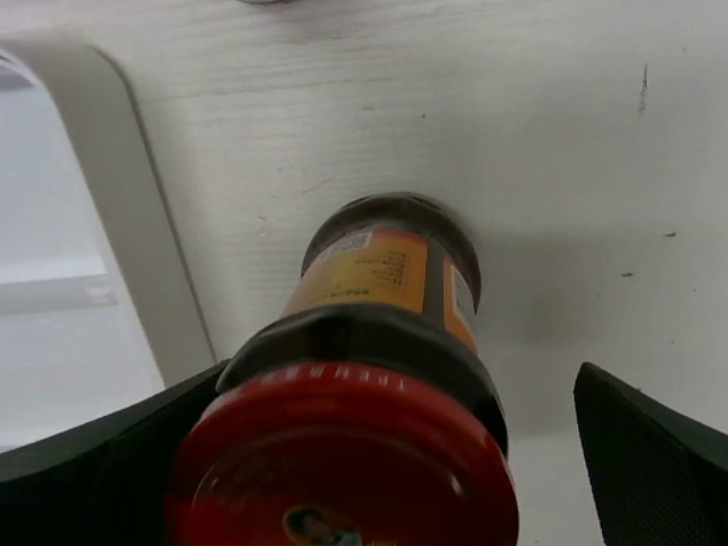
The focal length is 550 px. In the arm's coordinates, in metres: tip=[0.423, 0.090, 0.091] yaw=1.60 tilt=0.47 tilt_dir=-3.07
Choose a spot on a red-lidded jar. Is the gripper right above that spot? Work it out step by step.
Red-lidded jar: pixel (340, 500)
Going straight down, the gripper lands at: (409, 373)
Gap right in the picture ≈ -0.009 m
Gap up in the picture ≈ 0.006 m, ignoring height (the point only appears below the landing spot because of the viewpoint)
Picture right, in the arm's axes = (cos(yaw), sin(yaw)) = (cos(1.60), sin(1.60)) = (-0.029, 1.000)
Picture up, in the arm's axes = (-sin(yaw), cos(yaw)) = (-1.000, -0.029)
Move = gap right × picture right + gap up × picture up = -0.009 × (-0.029, 1.000) + 0.006 × (-1.000, -0.029) = (-0.006, -0.009) m
Goal = tip + move = (0.423, 0.090) + (-0.006, -0.009) = (0.417, 0.081) m
Distance to move = √((-0.006)² + (-0.009)²) = 0.011 m
Lined up (within 0.02 m)? 0.011 < 0.02, so yes
